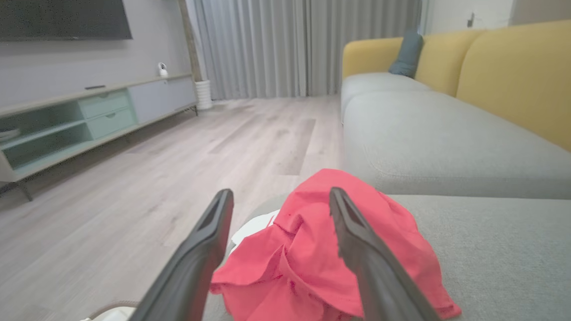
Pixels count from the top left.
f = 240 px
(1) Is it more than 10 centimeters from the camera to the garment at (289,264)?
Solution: Yes.
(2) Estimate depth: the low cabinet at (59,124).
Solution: Maybe 153.2 centimeters.
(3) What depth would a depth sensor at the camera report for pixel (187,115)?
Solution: The camera is 302.5 centimeters from pixel (187,115).
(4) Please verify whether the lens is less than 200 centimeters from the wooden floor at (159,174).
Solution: Yes.
